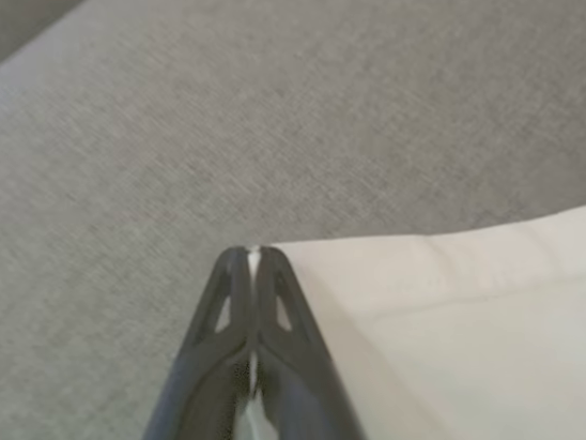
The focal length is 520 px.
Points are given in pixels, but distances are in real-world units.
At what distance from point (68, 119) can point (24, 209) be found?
1.45 inches

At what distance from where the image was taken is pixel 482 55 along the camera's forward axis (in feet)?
0.577

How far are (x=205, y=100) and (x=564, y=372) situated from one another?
0.426 feet

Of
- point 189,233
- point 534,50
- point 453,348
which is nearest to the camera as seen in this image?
point 453,348

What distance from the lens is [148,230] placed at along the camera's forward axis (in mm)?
155

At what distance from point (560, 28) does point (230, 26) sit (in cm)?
11.3

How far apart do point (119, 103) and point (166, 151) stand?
1.15 inches

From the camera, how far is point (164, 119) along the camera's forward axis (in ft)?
0.569

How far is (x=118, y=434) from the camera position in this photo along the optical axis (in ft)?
0.428

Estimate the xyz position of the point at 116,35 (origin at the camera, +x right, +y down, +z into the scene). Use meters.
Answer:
(-0.068, -0.071, 0.197)

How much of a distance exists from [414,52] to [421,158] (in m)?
0.041

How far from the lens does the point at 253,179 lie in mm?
161

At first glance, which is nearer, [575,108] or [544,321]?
[544,321]

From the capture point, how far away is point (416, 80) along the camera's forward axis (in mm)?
173

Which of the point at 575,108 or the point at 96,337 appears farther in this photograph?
the point at 575,108

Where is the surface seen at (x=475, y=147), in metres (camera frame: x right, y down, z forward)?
(0.054, -0.022, 0.162)

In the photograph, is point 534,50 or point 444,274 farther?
point 534,50

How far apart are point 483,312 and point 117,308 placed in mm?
97

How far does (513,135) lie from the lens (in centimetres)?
16.3

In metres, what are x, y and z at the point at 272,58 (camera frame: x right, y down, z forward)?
(-0.007, -0.056, 0.181)

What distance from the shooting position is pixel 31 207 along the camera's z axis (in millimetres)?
162

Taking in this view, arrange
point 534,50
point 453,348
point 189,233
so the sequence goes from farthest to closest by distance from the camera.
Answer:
1. point 534,50
2. point 189,233
3. point 453,348

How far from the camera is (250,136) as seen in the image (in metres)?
0.167
